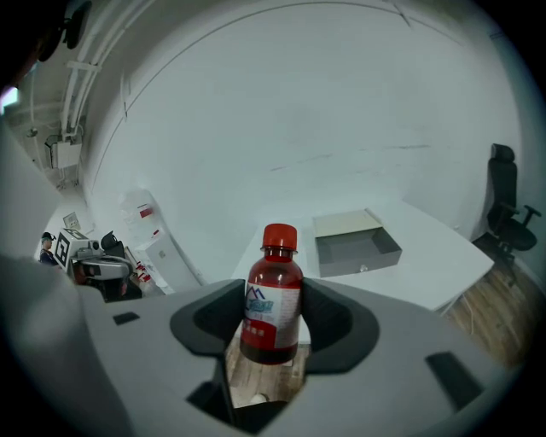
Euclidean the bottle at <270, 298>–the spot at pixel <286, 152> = 59.6 centimetres
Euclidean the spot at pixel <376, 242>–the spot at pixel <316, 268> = 21.3 centimetres
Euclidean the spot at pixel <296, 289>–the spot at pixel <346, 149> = 63.0 centimetres
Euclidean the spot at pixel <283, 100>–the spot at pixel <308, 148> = 25.3 centimetres
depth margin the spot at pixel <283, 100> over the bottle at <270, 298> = 37.0 centimetres
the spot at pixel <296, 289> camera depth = 9.5 centimetres
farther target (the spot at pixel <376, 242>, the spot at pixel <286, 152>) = the spot at pixel <286, 152>
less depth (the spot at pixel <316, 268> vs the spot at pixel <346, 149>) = the spot at pixel <316, 268>
